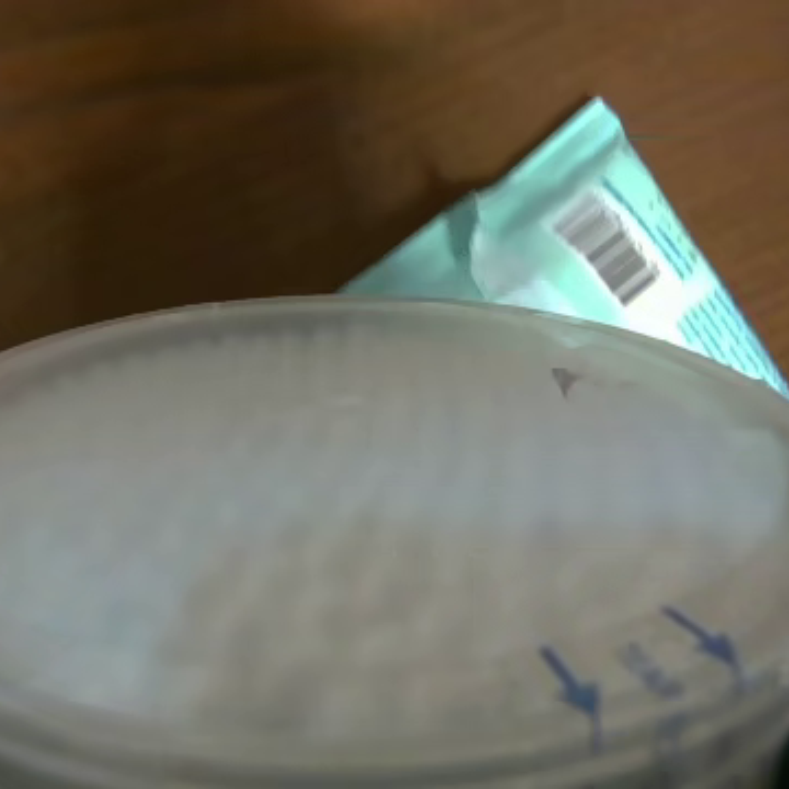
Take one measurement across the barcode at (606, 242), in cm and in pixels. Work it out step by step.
True size ≈ 2.4 cm
Edge pixels: (573, 206), (647, 287)
Size in pixels = √((647 - 573)² + (287 - 206)²) = 110 px
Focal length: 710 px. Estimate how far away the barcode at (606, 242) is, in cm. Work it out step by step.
Distance = focal length × true size / size in pixels = 710 × 2.4 / 110 = 15.5 cm
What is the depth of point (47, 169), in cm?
15.6
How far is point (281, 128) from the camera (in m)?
0.16
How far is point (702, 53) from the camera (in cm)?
17.3
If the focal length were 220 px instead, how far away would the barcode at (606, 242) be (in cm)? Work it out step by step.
Distance = focal length × true size / size in pixels = 220 × 2.4 / 110 = 4.8 cm
